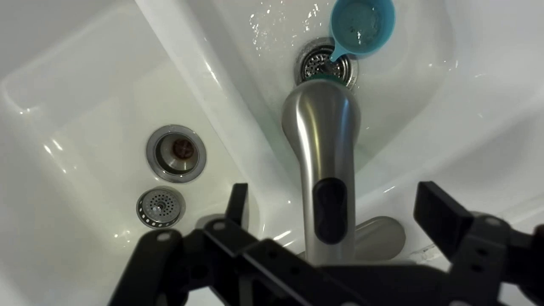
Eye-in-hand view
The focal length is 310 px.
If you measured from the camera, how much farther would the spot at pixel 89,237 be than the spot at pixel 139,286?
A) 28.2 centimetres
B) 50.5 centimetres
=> B
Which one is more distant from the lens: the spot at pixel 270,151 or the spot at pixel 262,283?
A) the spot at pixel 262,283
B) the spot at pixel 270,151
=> B
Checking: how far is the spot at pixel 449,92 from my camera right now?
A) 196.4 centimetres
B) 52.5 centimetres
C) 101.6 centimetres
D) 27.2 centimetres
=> B
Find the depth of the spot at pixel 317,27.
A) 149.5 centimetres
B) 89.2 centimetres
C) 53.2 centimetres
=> C
